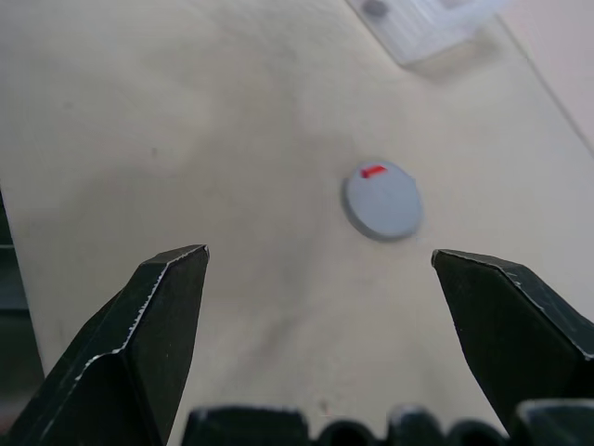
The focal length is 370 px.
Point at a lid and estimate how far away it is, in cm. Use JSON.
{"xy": [382, 199], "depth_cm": 21.9}
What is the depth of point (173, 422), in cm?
7.2
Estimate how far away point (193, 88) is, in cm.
21.6
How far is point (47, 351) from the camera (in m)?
0.15
